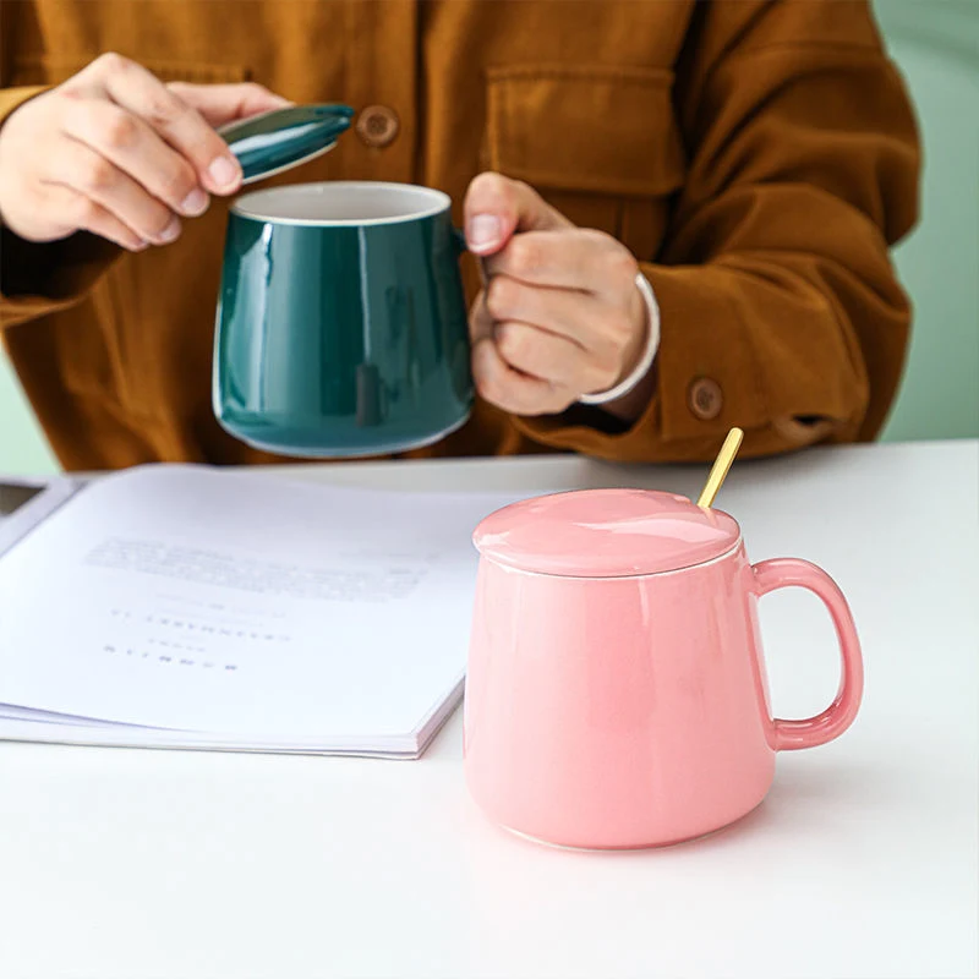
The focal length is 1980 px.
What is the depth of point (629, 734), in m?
0.606
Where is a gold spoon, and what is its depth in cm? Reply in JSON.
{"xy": [721, 468], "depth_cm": 64.9}
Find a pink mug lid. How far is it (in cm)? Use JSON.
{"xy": [605, 534], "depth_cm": 61.3}
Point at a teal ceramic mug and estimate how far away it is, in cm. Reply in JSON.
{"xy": [340, 321], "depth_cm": 80.7}
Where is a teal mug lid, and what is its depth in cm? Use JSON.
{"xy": [284, 137], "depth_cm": 83.3}
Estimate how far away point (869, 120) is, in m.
1.133
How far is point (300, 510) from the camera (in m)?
0.935
